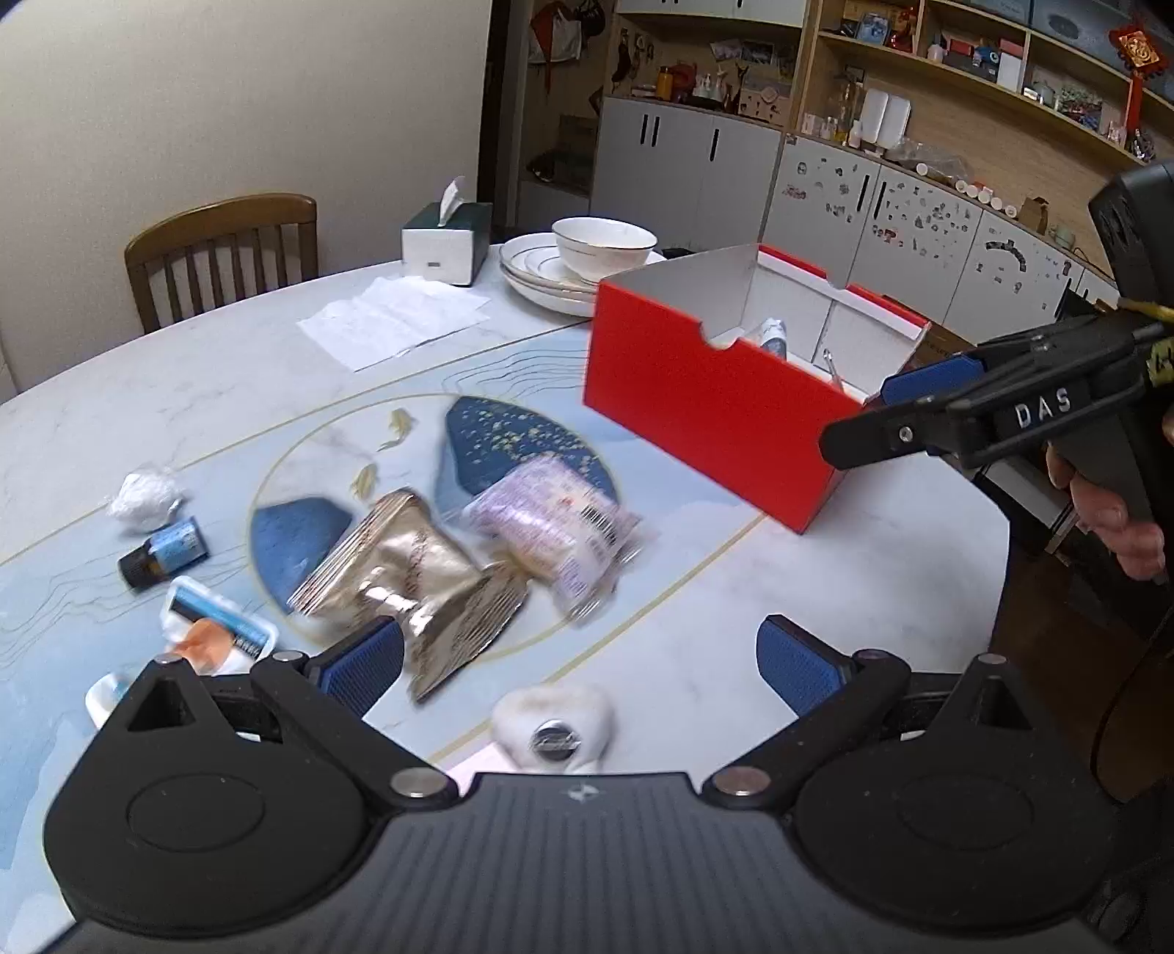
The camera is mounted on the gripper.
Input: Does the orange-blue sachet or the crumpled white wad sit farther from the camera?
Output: The crumpled white wad.
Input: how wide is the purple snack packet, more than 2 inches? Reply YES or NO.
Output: YES.
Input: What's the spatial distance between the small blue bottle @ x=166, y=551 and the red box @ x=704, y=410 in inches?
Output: 14.5 inches.
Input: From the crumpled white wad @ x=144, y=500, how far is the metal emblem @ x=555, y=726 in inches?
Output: 11.7 inches.
